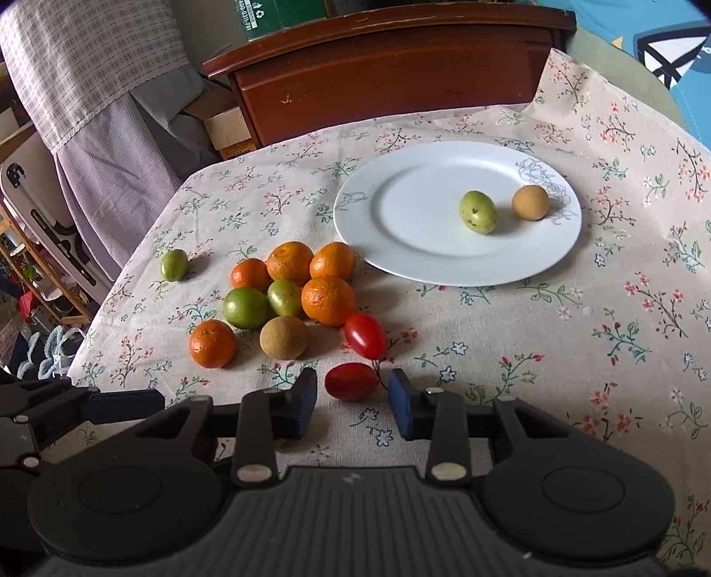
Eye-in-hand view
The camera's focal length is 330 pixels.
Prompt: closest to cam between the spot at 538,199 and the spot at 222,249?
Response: the spot at 538,199

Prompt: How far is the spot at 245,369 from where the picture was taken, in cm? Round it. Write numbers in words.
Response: twenty centimetres

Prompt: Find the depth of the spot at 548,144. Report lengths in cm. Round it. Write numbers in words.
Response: thirty-one centimetres

